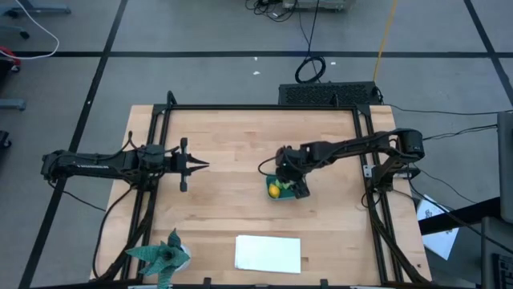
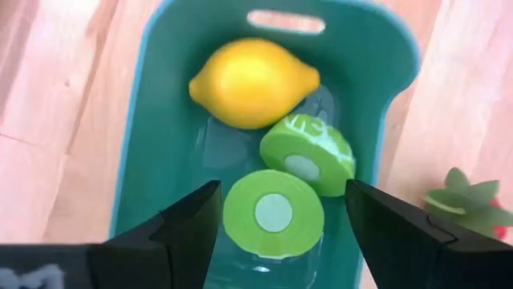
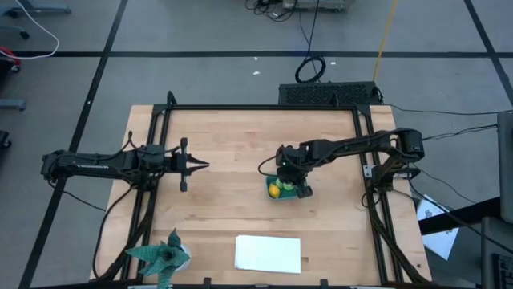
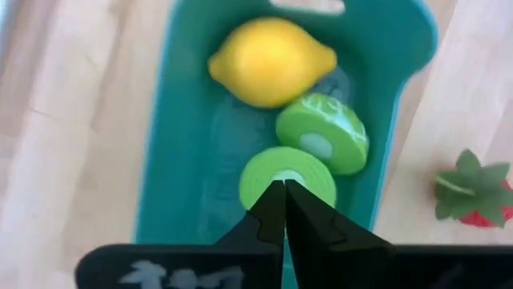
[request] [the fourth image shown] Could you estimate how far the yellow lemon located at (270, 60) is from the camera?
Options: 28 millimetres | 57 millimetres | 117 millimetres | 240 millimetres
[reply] 117 millimetres
